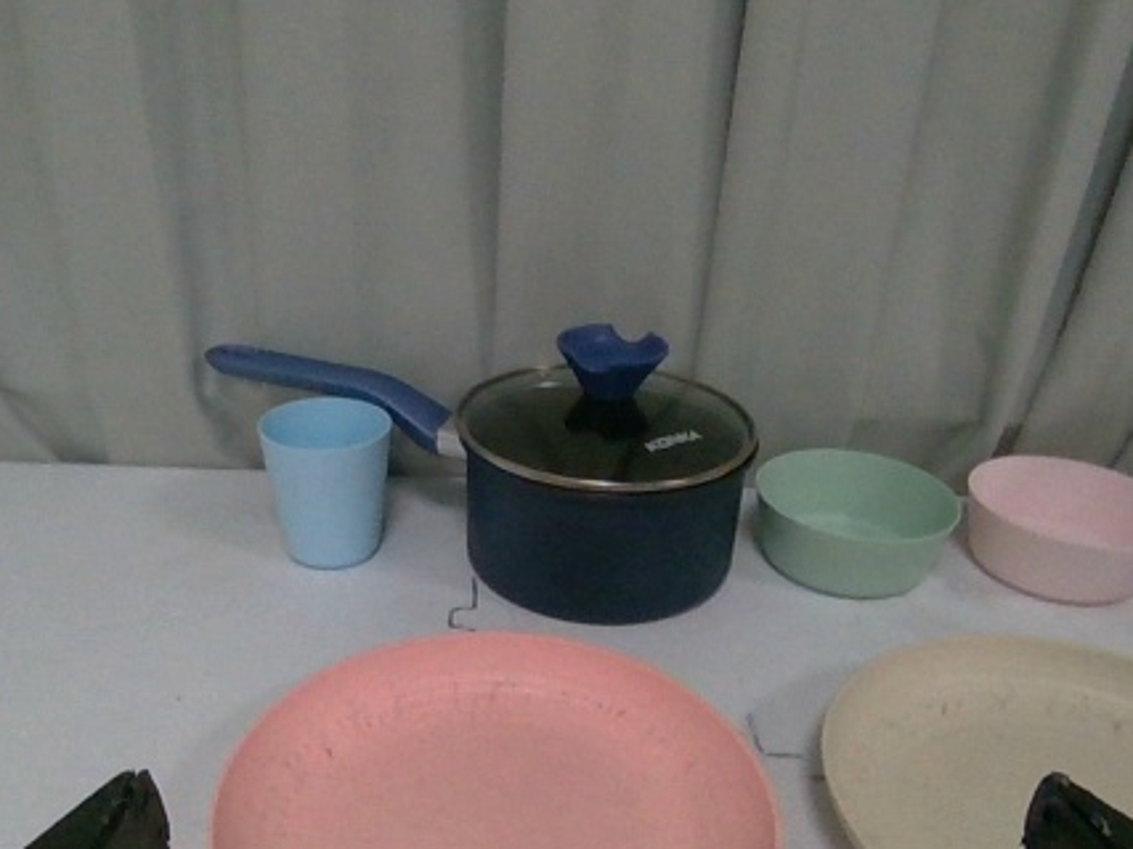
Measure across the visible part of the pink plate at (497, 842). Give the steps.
Physical size ~ 21.7 cm
Edges: (213, 845), (778, 845)
Size in pixels = 778 - 213 = 565 px
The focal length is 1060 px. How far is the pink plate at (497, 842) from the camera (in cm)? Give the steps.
Depth = focal length * physical size / size in pixels = 1060 * 21.7 / 565 = 40.7 cm
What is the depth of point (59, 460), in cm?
73.8
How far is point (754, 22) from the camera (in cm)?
54.1
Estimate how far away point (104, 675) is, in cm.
54.3
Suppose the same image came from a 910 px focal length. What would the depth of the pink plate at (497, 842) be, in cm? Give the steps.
Depth = focal length * physical size / size in pixels = 910 * 21.7 / 565 = 35.0 cm
